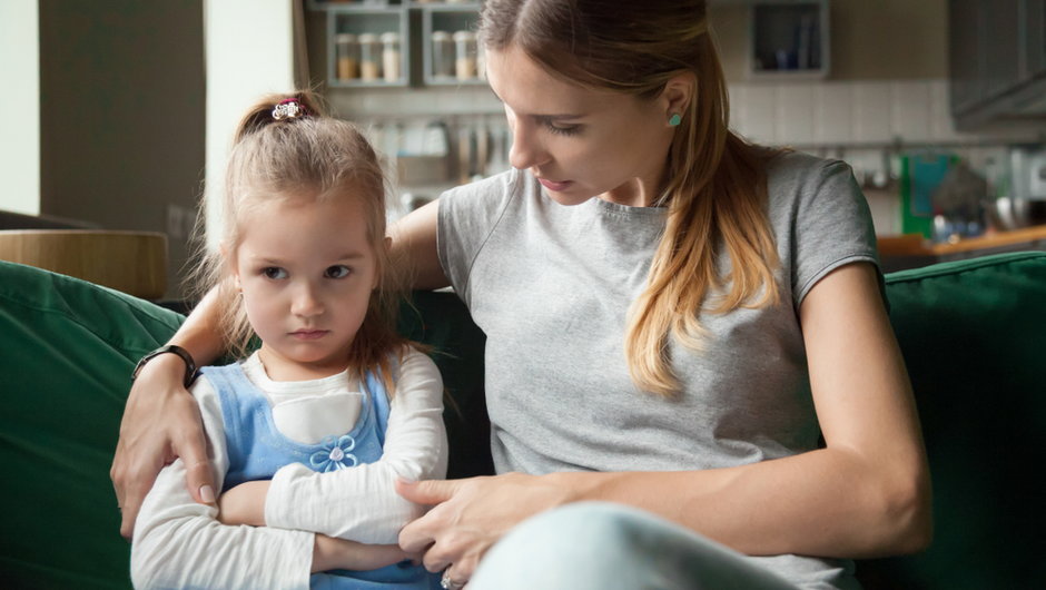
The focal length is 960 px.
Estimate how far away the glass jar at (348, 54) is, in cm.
527.0
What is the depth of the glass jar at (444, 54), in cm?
517.6
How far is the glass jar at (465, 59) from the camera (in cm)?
511.7
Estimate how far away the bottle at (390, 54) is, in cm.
522.3
